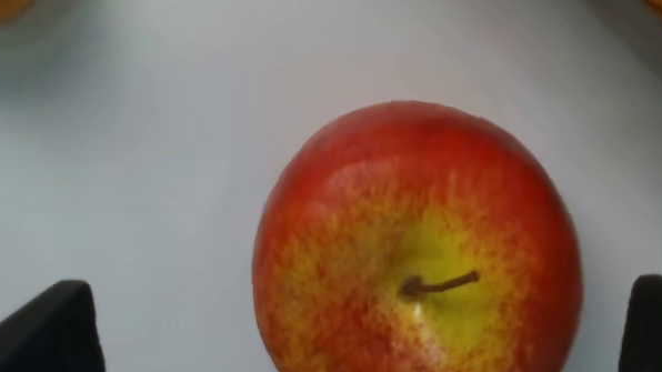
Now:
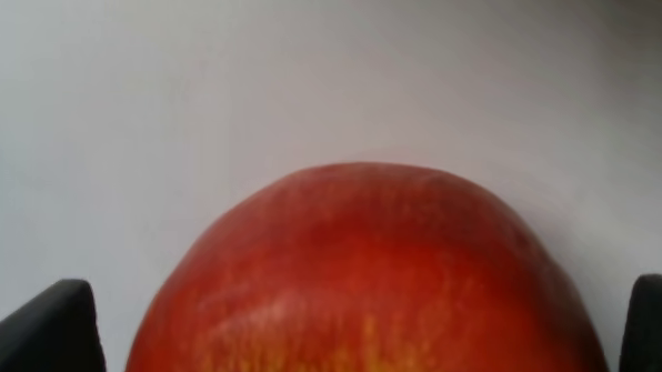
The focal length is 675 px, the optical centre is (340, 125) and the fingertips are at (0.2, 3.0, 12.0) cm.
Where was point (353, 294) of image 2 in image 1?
[444, 158]
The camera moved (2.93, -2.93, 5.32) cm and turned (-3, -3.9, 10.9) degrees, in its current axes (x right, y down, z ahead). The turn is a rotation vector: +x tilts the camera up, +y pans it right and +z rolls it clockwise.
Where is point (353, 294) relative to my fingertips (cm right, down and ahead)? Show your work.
In image 1: (444, 158)
Lens distortion: small
Without the rotation = (444, 158) rotated by (3, 3.9, -10.9) degrees = (492, 98)
Disparity in y = 98 − 294 = -196 px
Pixels from centre = 98 − 125 = -27 px
Depth = (focal length × move down − pixels from centre × move ahead) / disparity = (675 × (-2.93) − (-27) × 5.32) / (-196) = (-1977.75 − (-143.64)) / (-196) = -1834.11 / (-196) = 9.4 cm
Right of the camera = (x − centre x) × depth / focal length = (353 − 340) × 9.4 / 675 = 0.2 cm
Down from the camera = (y − centre y) × depth / focal length = (294 − 125) × 9.4 / 675 = 2.4 cm
From the fingertips = (right, down, depth) − fingertips = (0.2, 2.4, 9.4) − (0.2, 3.0, 12.0) = (0.0, -0.6, -2.6) cm
Between the fingers? maybe
